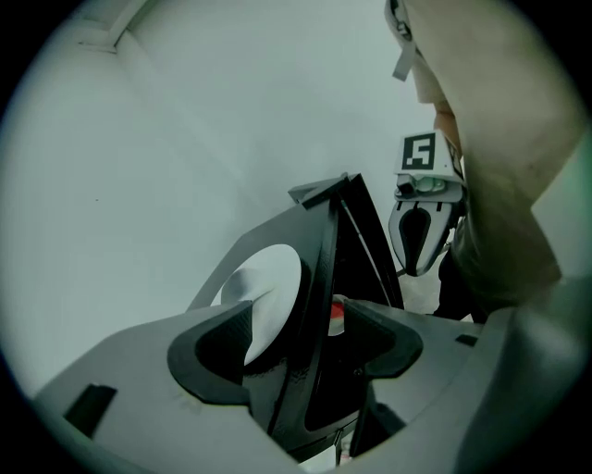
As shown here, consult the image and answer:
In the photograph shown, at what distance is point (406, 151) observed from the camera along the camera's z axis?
0.158 metres

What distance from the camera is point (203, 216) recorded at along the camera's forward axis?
55.2 centimetres

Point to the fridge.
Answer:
(338, 242)

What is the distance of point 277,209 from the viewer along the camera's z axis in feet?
2.114

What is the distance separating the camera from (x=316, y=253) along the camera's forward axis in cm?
13.7

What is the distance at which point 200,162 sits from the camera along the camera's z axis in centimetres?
49.3

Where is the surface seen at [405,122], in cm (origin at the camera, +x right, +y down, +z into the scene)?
(48.2, -51.2, 43.2)

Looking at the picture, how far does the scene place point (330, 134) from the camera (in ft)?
1.615

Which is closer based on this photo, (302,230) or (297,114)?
(302,230)

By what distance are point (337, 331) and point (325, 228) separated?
15.45 inches

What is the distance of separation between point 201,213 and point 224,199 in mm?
121

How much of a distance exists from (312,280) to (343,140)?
608 mm

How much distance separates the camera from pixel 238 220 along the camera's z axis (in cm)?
64.0

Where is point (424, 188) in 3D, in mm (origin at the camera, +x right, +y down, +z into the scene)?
(175, -67, 151)

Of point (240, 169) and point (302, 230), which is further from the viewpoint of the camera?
point (240, 169)

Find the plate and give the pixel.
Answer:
(269, 277)

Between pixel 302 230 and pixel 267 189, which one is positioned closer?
pixel 302 230

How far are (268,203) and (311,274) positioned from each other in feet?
1.829

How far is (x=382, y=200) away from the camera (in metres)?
0.637
